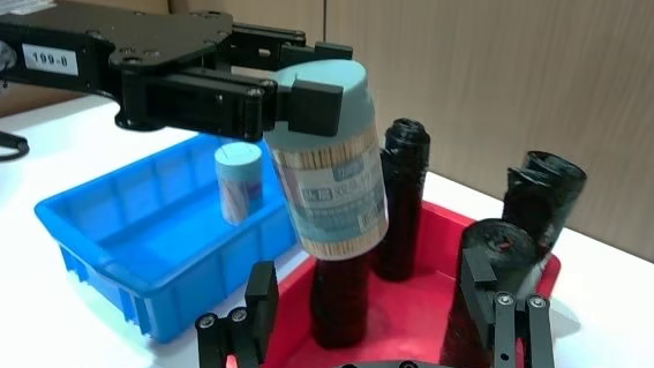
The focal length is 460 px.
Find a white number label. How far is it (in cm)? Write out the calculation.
Pixel: (47, 59)
Edges: (24, 56), (76, 64)
Size in pixels = √((76 - 24)² + (64 - 56)²) = 53 px
Physical size ≈ 2.0 cm
Depth = focal length · physical size / size in pixels = 460 · 2.0 / 53 = 17.4 cm
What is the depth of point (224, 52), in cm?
19.2
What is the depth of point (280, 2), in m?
0.725
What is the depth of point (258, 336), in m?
0.133
